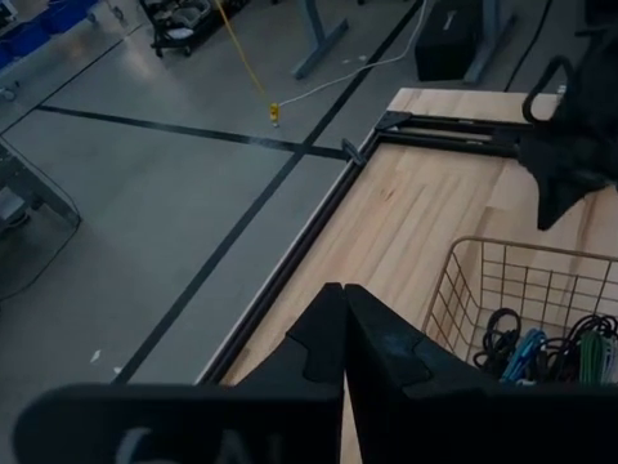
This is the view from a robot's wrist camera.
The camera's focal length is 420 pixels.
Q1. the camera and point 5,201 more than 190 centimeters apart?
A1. yep

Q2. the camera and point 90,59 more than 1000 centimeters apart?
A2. nope

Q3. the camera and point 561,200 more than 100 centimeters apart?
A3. nope

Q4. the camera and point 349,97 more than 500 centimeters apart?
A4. nope

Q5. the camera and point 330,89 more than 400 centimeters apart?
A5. nope

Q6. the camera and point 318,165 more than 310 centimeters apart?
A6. nope

